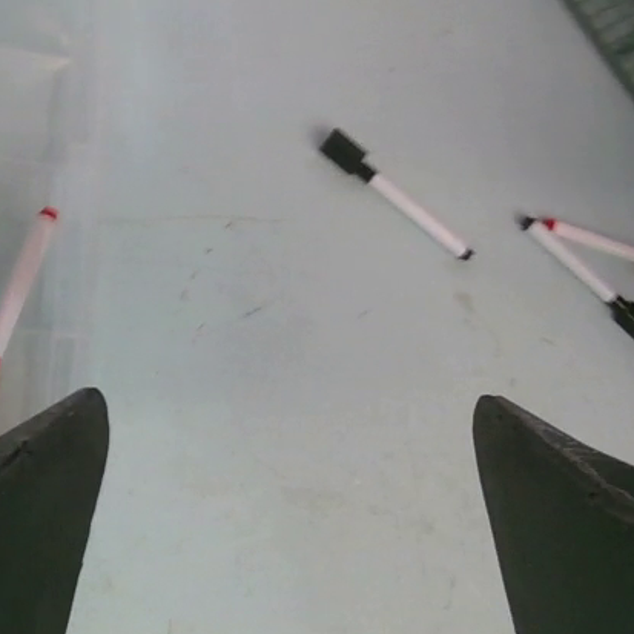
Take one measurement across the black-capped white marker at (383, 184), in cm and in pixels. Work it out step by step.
Physical span ≈ 10.5 cm
Opposite edges: (326, 138), (471, 256)
Span in pixels = sqrt((471 - 326)^2 + (256 - 138)^2) = 187 px
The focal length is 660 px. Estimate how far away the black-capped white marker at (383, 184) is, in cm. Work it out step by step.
Depth = focal length * physical span / span in pixels = 660 * 10.5 / 187 = 37.1 cm
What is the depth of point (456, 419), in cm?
34.7
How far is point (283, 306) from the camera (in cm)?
33.4
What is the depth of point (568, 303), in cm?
39.4
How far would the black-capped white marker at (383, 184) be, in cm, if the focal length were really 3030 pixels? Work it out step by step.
Depth = focal length * physical span / span in pixels = 3030 * 10.5 / 187 = 170.1 cm
